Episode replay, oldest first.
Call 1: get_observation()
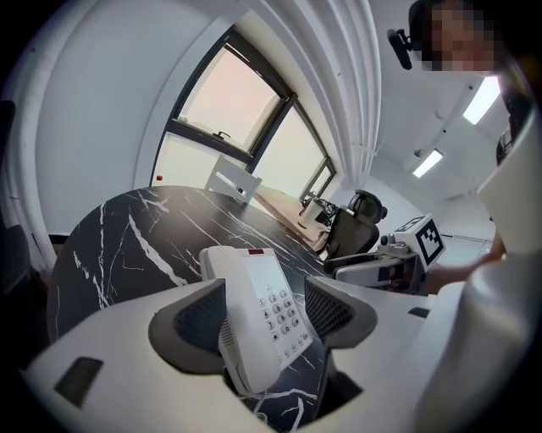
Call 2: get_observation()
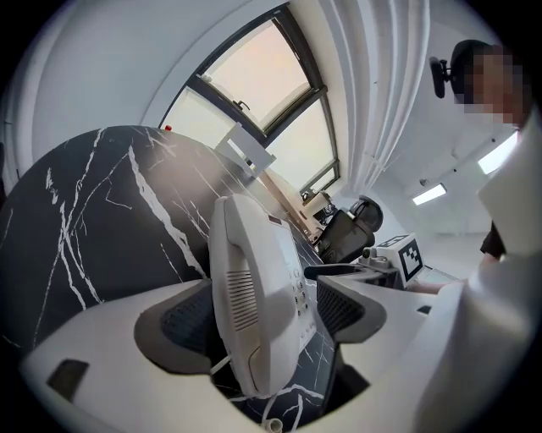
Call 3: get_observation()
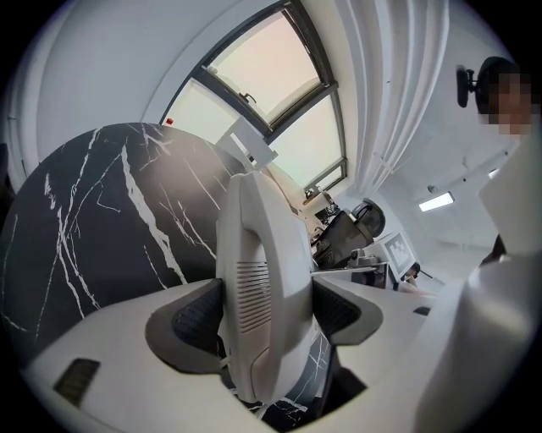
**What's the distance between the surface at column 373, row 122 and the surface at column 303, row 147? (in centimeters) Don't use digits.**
Ninety-five centimetres.

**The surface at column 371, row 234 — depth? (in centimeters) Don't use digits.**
Sixty centimetres.

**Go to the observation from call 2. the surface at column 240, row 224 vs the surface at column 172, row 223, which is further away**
The surface at column 172, row 223.

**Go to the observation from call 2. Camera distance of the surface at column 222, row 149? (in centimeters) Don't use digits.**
Seventy-two centimetres.

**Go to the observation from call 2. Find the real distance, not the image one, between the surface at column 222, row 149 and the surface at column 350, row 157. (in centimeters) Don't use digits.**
Two hundred eleven centimetres.

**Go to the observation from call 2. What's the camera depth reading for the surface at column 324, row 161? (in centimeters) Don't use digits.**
Two hundred fifteen centimetres.

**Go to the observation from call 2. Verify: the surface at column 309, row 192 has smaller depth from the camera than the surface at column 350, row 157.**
Nope.

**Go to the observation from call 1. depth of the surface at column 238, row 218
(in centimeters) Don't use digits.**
Forty-seven centimetres.

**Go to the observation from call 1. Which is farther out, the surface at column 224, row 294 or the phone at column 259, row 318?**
The phone at column 259, row 318.

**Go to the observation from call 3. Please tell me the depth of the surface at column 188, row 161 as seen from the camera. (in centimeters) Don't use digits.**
Twenty-seven centimetres.

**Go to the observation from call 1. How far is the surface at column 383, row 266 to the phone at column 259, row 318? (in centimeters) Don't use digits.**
Seventeen centimetres.

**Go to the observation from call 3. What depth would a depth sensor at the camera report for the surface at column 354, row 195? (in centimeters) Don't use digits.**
Three hundred twenty-nine centimetres.

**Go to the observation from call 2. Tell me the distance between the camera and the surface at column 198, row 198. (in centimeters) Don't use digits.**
Twenty-one centimetres.

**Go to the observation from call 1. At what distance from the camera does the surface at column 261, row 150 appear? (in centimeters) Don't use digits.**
One hundred twenty-six centimetres.

